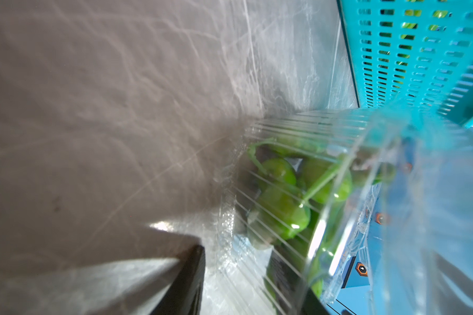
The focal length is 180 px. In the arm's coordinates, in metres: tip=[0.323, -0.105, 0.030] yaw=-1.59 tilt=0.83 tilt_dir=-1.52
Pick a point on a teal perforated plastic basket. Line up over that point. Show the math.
Teal perforated plastic basket: at (423, 47)
Spot straight below the gripper: (240, 254)
Gap right in the image ≈ 0.143 m
Gap up in the image ≈ 0.099 m
Image right, in the arm's axes = (cos(yaw), sin(yaw)) = (cos(-1.59), sin(-1.59)) = (-0.019, -1.000)
Image up, in the arm's axes = (-sin(yaw), cos(yaw)) = (1.000, -0.019)
Move = gap right × image right + gap up × image up = 0.143 × (-0.019, -1.000) + 0.099 × (1.000, -0.019) = (0.096, -0.145) m
New position = tip + move = (0.323, -0.105) + (0.096, -0.145) = (0.419, -0.250) m
Length of the move = √(0.096² + (-0.145)²) = 0.174 m
Already lined up (within 0.02 m)? 0.174 ≥ 0.02, so no
